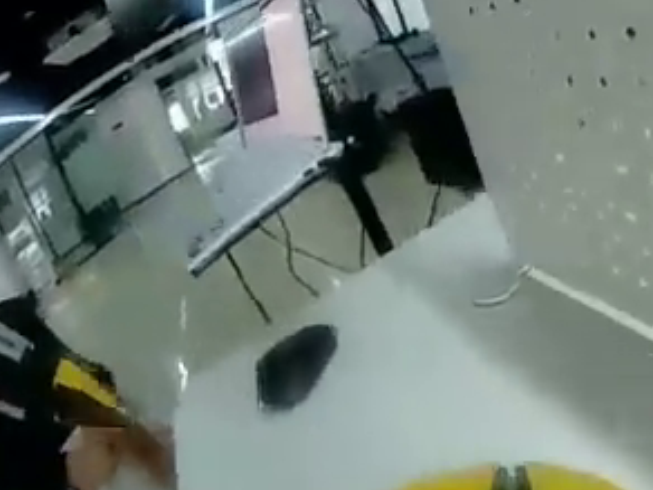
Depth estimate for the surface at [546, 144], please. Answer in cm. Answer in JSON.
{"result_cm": 26.9}
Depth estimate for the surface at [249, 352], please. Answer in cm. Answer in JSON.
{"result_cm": 52.0}
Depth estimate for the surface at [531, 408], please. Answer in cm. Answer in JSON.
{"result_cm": 27.1}
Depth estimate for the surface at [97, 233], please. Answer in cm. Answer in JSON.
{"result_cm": 570.7}
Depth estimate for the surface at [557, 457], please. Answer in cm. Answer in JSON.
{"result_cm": 23.0}
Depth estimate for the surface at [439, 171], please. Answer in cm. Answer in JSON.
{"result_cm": 267.6}
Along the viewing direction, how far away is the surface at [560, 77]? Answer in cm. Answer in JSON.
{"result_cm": 22.4}
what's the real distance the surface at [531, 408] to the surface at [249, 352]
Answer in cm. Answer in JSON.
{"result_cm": 33.1}
